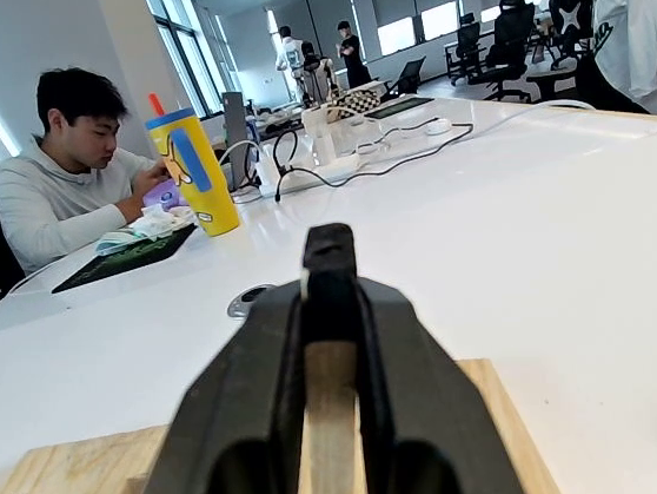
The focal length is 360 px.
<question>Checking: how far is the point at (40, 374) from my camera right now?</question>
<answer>The depth is 0.367 m.</answer>
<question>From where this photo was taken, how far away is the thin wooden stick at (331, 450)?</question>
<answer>Its depth is about 0.090 m.</answer>
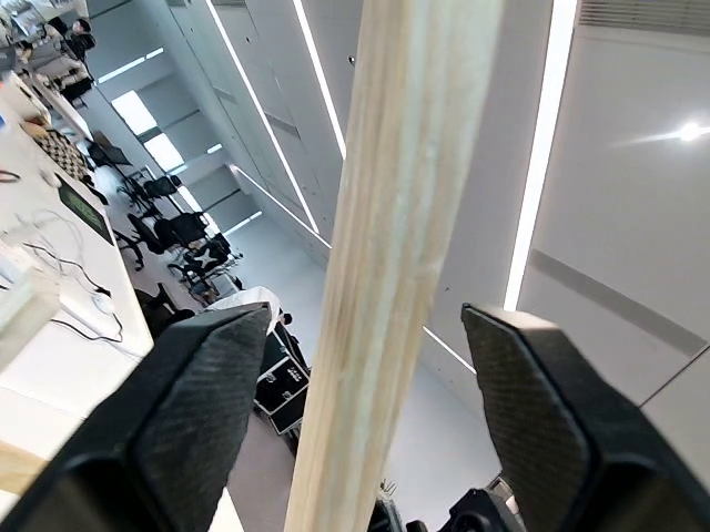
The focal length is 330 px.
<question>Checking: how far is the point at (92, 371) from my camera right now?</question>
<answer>The depth is 0.638 m.</answer>
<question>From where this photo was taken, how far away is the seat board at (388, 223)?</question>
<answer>Its depth is about 0.072 m.</answer>
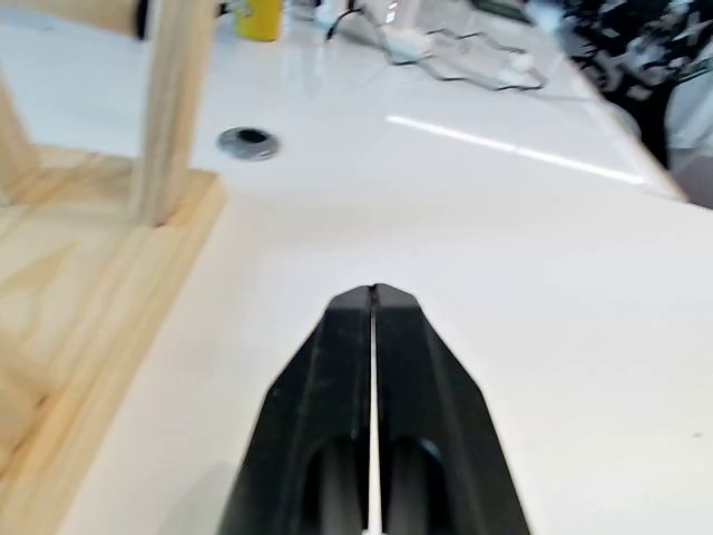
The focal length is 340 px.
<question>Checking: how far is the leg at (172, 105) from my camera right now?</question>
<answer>The depth is 0.185 m.</answer>
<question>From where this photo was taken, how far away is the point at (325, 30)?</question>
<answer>Its depth is about 0.652 m.</answer>
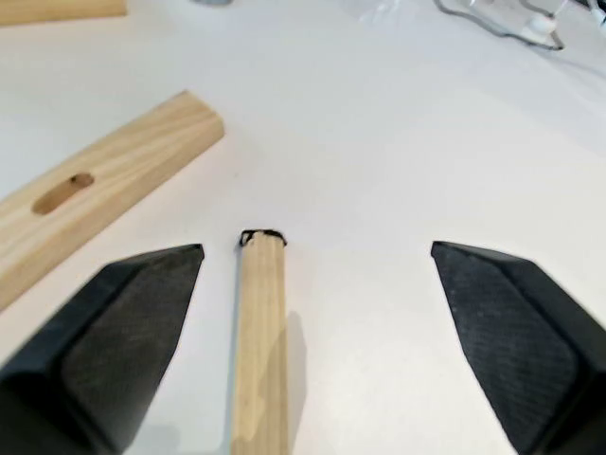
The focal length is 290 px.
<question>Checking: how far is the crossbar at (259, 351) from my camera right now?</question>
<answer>The depth is 0.136 m.</answer>
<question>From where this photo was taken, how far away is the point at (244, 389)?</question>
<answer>Its depth is about 0.129 m.</answer>
